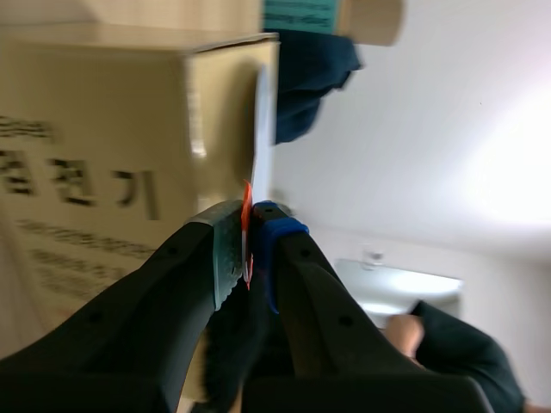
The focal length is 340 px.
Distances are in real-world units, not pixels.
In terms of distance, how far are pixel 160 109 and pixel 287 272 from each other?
0.210 ft

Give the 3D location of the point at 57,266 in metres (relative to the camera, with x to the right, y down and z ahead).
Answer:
(-0.104, 0.029, 0.155)

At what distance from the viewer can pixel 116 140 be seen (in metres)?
0.114

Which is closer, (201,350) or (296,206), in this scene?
(201,350)

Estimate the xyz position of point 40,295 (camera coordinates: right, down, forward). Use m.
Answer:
(-0.123, 0.047, 0.171)

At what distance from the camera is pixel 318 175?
1.905 m

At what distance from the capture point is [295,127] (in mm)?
668

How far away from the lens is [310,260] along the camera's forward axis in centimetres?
8.8

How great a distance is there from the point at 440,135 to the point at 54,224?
1.480m

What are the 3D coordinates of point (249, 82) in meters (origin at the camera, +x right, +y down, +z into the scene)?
(-0.014, -0.054, 0.148)

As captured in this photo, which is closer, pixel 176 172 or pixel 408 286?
pixel 176 172

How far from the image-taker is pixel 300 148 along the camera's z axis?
5.589 ft

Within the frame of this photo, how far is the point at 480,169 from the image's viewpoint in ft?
4.937

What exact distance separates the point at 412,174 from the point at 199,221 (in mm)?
1718

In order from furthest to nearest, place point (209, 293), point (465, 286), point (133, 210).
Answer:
point (465, 286)
point (133, 210)
point (209, 293)

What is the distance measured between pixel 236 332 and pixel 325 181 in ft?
5.954

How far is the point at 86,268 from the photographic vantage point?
0.492ft

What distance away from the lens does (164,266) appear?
0.078 metres

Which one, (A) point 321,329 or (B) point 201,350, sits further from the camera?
(B) point 201,350

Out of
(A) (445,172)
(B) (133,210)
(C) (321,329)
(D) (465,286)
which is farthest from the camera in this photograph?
(D) (465,286)

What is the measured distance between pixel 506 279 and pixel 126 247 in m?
2.680

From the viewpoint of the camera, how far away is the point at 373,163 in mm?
1676

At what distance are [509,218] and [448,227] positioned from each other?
348 mm
